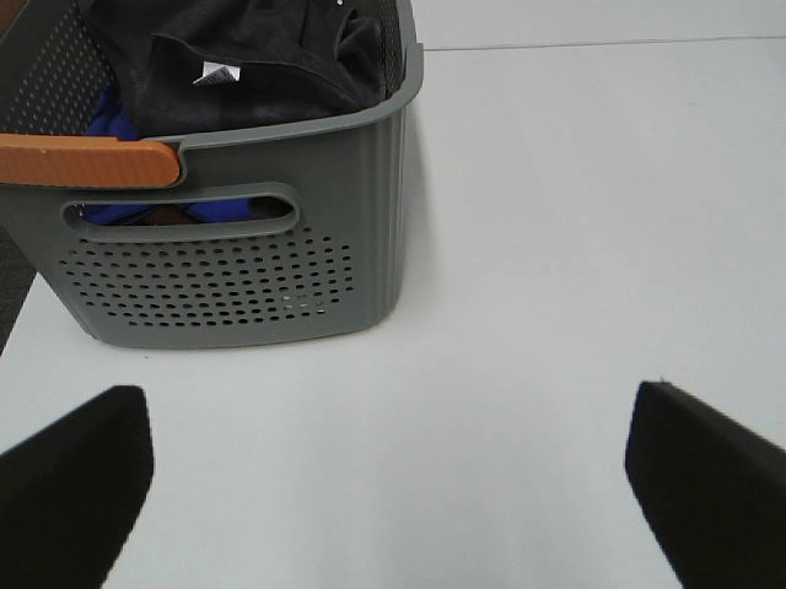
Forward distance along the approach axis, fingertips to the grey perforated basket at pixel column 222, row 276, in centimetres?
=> 24
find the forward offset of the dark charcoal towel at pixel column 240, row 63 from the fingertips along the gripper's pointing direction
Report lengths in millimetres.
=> 359
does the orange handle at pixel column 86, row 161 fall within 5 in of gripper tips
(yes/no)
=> no
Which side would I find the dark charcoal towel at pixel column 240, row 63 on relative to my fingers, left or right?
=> left
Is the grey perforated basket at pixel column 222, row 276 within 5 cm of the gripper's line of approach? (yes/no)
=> no
